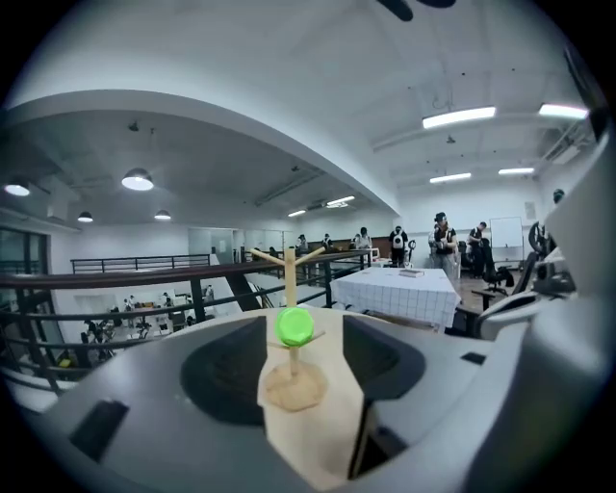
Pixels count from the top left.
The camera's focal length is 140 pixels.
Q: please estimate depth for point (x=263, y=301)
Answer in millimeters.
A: approximately 4886 millimeters
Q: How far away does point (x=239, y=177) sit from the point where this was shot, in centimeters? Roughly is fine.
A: approximately 405 centimeters
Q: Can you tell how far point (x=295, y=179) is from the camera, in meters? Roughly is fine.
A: approximately 4.70 meters
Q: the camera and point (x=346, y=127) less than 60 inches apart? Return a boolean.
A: false
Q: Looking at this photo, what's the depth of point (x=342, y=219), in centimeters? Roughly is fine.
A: approximately 642 centimeters
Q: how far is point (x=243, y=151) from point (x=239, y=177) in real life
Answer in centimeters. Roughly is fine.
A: approximately 131 centimeters
